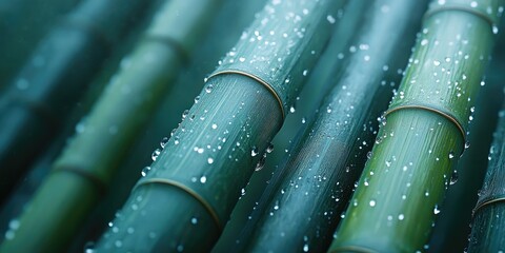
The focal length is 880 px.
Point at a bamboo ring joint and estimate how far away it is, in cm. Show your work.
Position in the image: (188, 192)
Endpoints: (142, 180), (220, 219)
Apparent span = √((220 - 142)² + (219 - 180)²) = 87 px
Actual span ≈ 4.8 cm
Depth = focal length × actual span / apparent span = 880 × 4.8 / 87 = 48.6 cm
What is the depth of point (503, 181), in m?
0.51
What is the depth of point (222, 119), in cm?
50.9
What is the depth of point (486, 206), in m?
0.51
